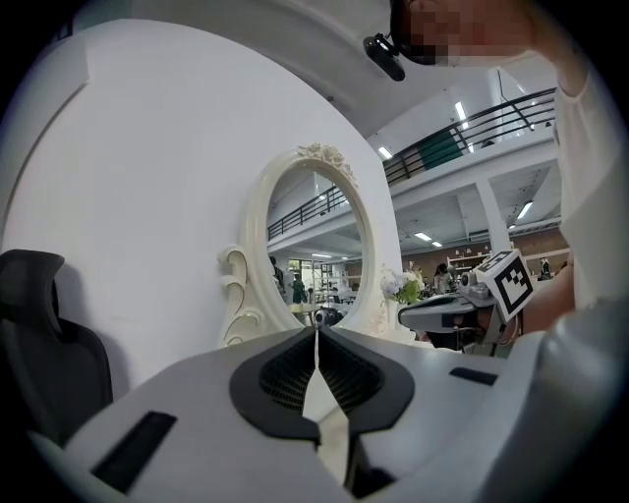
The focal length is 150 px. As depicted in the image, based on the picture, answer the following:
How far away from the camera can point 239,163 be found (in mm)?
348

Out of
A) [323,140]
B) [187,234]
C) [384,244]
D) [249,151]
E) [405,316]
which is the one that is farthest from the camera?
[384,244]

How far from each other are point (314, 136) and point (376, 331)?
35.52 inches

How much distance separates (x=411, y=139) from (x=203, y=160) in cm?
547.3

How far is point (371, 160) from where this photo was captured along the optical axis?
92.9 cm

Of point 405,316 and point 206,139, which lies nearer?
point 405,316

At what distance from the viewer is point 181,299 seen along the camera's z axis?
0.232 metres

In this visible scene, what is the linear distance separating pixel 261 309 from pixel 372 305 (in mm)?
447

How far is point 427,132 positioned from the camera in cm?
297.1

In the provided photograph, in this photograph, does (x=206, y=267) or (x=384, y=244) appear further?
(x=384, y=244)

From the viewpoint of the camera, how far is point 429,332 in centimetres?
17.5

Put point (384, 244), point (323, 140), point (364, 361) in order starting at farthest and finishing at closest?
point (384, 244), point (323, 140), point (364, 361)

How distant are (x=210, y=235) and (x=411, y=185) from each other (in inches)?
134.13

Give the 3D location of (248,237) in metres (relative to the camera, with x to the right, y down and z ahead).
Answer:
(-0.138, -0.030, 0.295)

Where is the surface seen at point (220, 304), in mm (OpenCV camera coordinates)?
(-196, 111, 272)

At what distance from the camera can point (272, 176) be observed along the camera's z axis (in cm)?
35.2

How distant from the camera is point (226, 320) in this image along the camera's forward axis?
255 mm

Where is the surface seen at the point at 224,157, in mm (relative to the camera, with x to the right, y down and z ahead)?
(-243, -256, 327)

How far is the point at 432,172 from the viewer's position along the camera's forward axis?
217.3cm

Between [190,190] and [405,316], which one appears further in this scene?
[190,190]

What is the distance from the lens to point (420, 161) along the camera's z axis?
2511mm

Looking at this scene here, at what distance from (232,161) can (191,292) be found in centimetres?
34.4

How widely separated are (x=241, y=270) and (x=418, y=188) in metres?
3.417
